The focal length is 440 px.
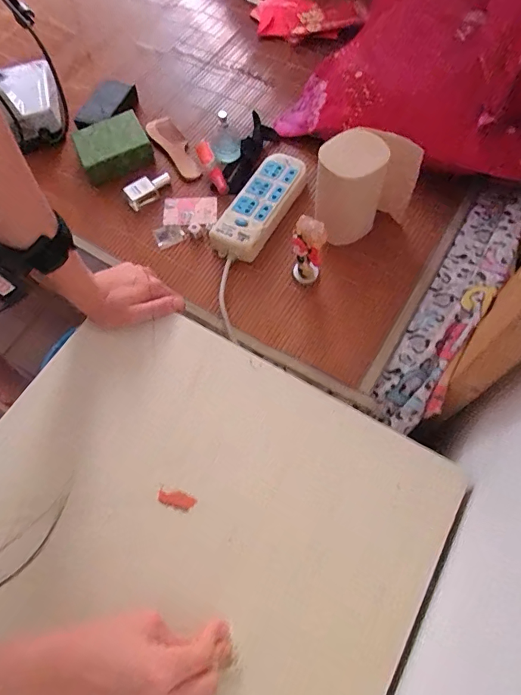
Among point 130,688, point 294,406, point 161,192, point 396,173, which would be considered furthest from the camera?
point 161,192

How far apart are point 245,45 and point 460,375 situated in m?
0.832

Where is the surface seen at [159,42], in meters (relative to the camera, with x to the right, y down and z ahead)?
(-0.212, -0.641, 0.926)

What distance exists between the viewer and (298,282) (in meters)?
0.660

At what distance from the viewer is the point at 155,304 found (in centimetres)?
52.6

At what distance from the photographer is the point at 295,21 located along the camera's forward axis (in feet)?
2.948

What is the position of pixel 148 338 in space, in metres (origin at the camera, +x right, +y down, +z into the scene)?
(-0.137, -0.011, 0.537)

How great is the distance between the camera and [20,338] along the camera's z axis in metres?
1.014

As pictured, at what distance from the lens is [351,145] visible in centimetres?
60.1

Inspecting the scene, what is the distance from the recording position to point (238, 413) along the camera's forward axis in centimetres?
52.1

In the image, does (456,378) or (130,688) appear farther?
(456,378)

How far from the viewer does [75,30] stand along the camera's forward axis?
0.969 meters

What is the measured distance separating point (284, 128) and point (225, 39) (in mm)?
329

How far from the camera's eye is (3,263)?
429 mm

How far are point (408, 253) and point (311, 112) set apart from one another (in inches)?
12.05

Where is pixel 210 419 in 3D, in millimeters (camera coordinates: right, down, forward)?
(-60, 86, 528)

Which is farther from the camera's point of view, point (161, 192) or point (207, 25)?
point (207, 25)

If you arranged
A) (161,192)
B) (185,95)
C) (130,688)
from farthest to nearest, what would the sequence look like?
(185,95) → (161,192) → (130,688)

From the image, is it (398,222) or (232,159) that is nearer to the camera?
(398,222)

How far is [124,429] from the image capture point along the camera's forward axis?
530mm

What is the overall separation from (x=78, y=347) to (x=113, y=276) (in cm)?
9.6

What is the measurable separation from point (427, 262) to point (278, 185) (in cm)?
26.3

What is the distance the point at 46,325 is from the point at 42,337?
0.093 ft
